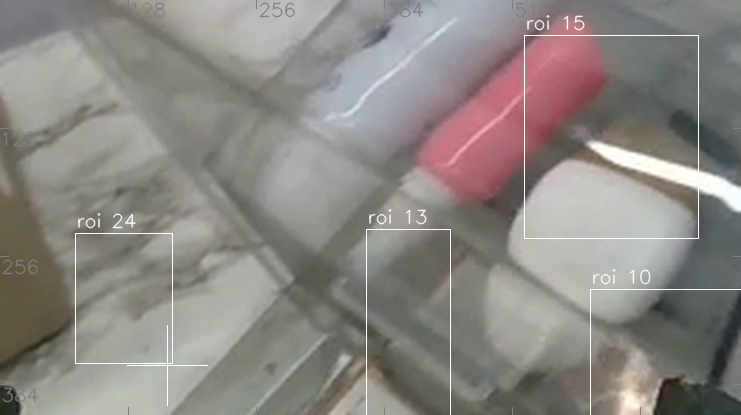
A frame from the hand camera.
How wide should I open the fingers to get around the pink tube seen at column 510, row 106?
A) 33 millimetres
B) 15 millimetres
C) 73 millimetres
A
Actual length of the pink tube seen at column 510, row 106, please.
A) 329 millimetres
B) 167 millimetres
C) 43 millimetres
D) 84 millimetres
D
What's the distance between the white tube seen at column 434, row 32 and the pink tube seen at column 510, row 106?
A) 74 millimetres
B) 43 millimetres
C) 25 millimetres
B
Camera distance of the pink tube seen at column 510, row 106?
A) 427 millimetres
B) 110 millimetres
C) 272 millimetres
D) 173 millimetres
A
